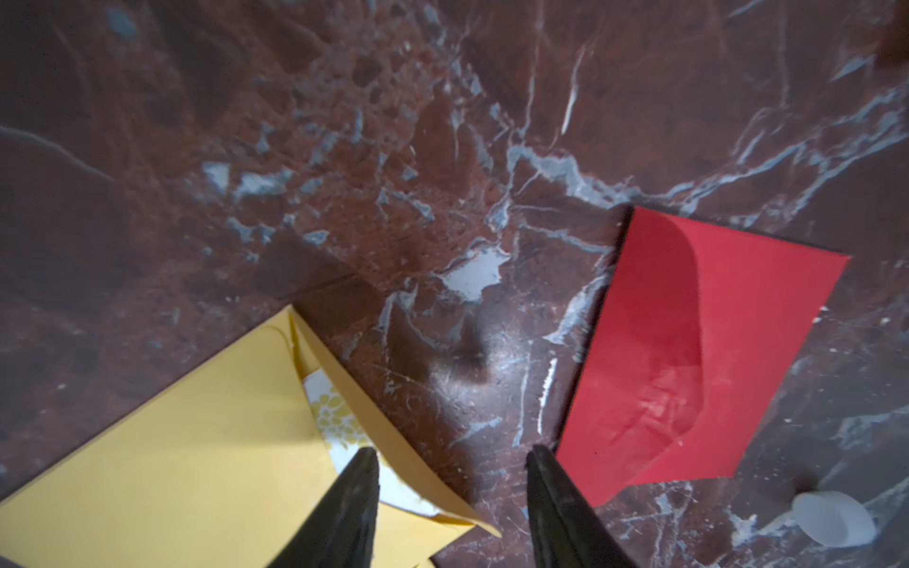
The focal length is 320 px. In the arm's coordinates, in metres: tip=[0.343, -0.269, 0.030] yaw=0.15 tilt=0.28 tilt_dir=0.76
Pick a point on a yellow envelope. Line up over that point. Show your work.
Yellow envelope: pixel (197, 486)
Where the gripper would land: (440, 417)
Error right in the picture ≈ -0.078 m
Error up in the picture ≈ -0.009 m
Picture right, in the arm's axes = (cos(yaw), sin(yaw)) = (cos(0.15), sin(0.15)) = (0.989, 0.149)
Picture up, in the arm's axes = (-sin(yaw), cos(yaw)) = (-0.149, 0.989)
Move = error right × picture right + error up × picture up = -0.078 × (0.989, 0.149) + (-0.009) × (-0.149, 0.989) = (-0.076, -0.021) m
Goal = tip + move = (0.343, -0.269) + (-0.076, -0.021) = (0.267, -0.290) m
Length of the move = √((-0.076)² + (-0.021)²) = 0.079 m
Lined up before the move (within 0.02 m)? 0.079 ≥ 0.02, so no
